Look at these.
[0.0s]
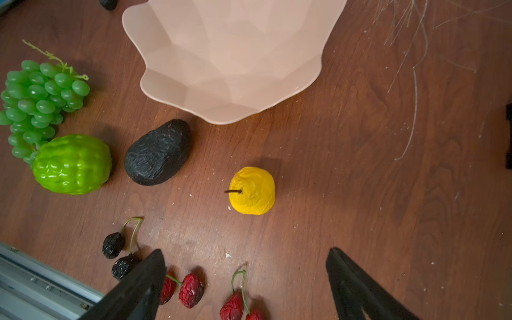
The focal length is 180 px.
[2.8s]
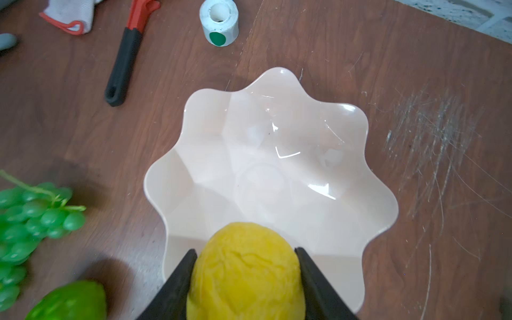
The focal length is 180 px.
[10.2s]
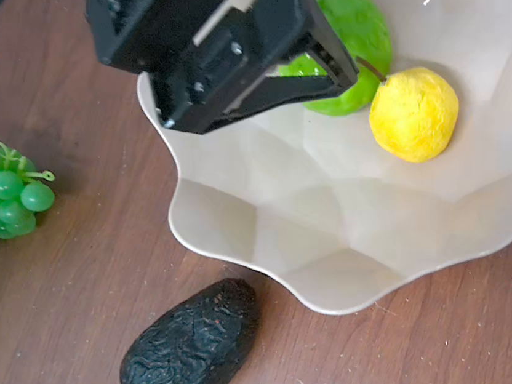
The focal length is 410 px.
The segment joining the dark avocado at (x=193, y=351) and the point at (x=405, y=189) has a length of 16 cm.
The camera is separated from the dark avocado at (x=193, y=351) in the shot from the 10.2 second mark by 24 cm.
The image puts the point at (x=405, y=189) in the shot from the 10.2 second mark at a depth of 26 cm.
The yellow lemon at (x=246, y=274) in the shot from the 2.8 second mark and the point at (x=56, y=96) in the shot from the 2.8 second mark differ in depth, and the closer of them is the yellow lemon at (x=246, y=274) in the shot from the 2.8 second mark.
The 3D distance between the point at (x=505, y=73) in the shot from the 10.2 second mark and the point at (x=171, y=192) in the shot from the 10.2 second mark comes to 25 cm.
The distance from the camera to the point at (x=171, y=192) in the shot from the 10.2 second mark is 34 cm.
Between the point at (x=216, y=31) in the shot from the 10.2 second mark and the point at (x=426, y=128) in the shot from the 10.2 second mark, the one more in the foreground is the point at (x=216, y=31) in the shot from the 10.2 second mark.
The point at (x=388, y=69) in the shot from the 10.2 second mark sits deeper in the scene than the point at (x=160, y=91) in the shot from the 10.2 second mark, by 8 cm.
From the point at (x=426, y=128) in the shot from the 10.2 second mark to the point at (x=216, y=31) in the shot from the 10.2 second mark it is 14 cm.
